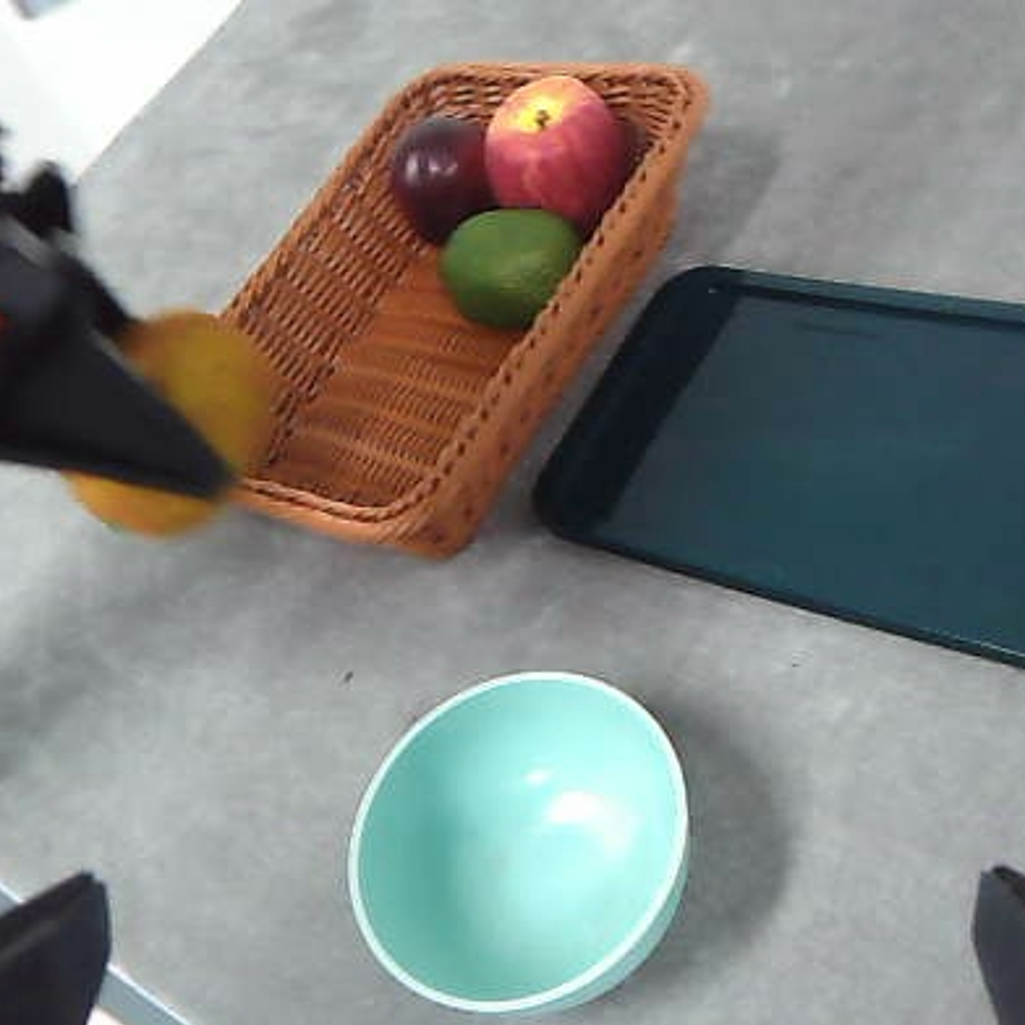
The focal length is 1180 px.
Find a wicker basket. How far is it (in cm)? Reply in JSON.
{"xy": [445, 315], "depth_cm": 61.6}
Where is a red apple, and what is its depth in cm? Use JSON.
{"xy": [558, 142], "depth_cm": 55.3}
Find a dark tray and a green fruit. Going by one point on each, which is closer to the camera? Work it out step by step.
Dark tray: pixel (913, 461), depth ~ 47.6 cm
Green fruit: pixel (508, 265), depth ~ 54.6 cm
Compare the depths: 47.6 < 54.6
Closer: dark tray
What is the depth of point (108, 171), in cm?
85.5
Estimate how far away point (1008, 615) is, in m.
0.426
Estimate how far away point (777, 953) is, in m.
0.396
